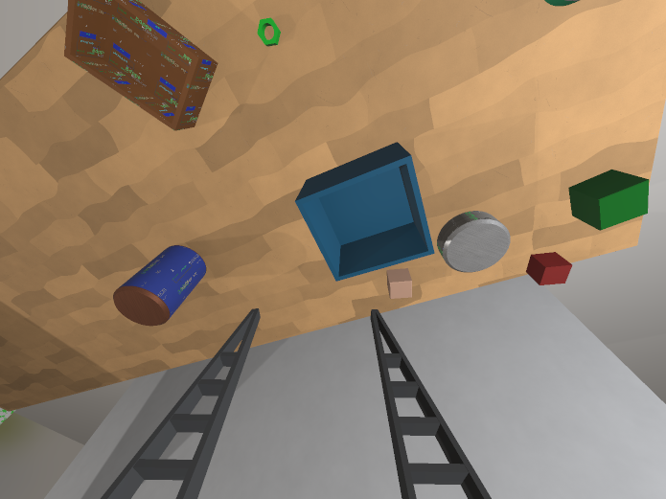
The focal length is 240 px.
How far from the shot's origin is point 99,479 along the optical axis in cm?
78.6

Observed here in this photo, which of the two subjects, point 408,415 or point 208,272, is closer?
point 208,272

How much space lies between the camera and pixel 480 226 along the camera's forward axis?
0.31m

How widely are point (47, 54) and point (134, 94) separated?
12.2 cm

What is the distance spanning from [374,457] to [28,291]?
79.4 cm

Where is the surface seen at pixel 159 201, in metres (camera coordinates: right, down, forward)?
(-0.259, -0.070, 0.358)

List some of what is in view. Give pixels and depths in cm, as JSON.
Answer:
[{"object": "block", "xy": [399, 283], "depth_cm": 37.1}, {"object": "can", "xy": [472, 241], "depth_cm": 32.5}, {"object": "tray", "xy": [138, 56], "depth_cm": 26.4}, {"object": "nut", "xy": [262, 29], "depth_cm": 24.2}, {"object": "bin", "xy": [367, 213], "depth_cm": 34.6}]

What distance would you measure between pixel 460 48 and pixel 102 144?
1.463 ft

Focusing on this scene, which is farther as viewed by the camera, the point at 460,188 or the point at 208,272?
the point at 208,272

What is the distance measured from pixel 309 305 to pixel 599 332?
1973mm

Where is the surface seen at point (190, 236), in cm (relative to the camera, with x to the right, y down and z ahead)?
(-23.0, -2.1, 38.7)

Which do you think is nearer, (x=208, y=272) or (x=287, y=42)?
(x=287, y=42)

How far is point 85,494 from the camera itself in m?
0.76

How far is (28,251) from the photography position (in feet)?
1.39

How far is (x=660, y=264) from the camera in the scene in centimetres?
121.1

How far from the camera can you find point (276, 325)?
1.601ft

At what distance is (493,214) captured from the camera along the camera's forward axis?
33.9 cm

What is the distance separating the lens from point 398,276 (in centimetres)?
38.1
